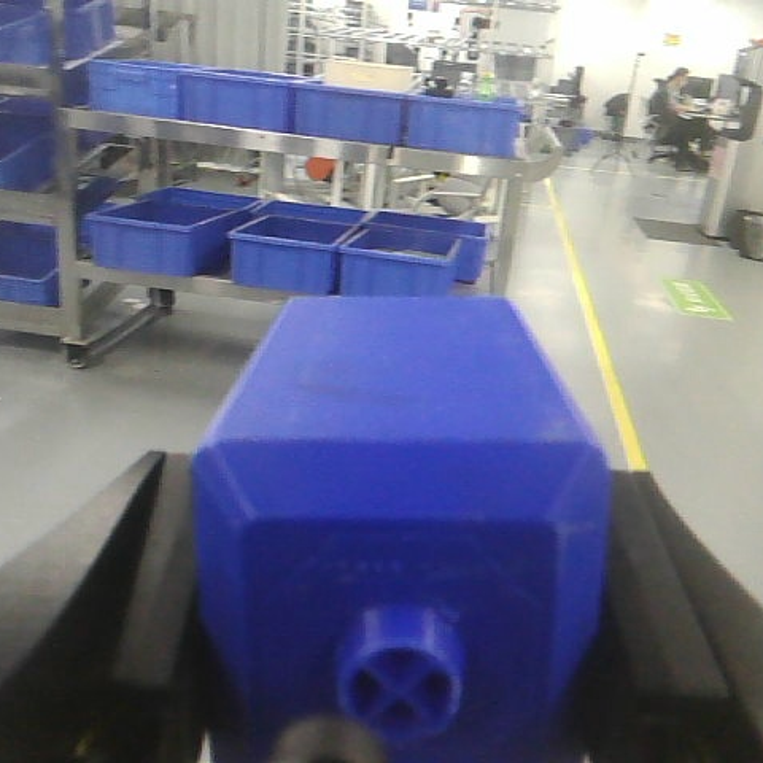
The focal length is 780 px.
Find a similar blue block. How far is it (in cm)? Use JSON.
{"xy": [401, 469], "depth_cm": 7.9}
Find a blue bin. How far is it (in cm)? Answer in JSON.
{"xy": [329, 112], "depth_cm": 238.0}
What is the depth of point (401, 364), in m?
0.101
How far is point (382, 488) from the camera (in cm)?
7.7
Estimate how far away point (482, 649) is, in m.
0.080
